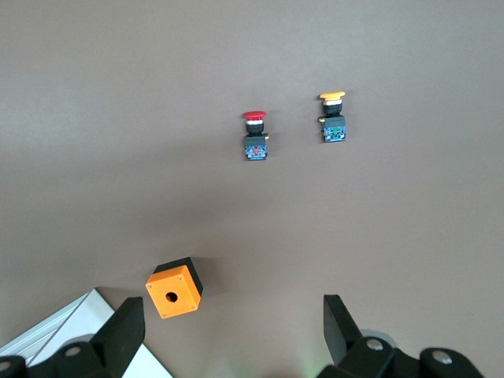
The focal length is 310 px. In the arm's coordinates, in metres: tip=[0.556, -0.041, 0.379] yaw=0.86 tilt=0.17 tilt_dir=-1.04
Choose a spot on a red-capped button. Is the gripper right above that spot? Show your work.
Red-capped button: at (253, 116)
Going straight down, the gripper lands at: (257, 165)
Offset right in the image: about -0.005 m
Offset up in the image: about 0.084 m
Image right, in the arm's axes = (cos(yaw), sin(yaw)) = (cos(0.86), sin(0.86)) = (0.652, 0.758)
Image up, in the arm's axes = (-sin(yaw), cos(yaw)) = (-0.758, 0.652)
Move = offset right * image right + offset up * image up = -0.005 * (0.652, 0.758) + 0.084 * (-0.758, 0.652) = (-0.067, 0.051) m
Goal = tip + move = (0.556, -0.041) + (-0.067, 0.051) = (0.489, 0.010) m
Length of the move = sqrt((-0.067)^2 + 0.051^2) = 0.084 m
Lined up (within 0.02 m)? 0.084 >= 0.02, so no
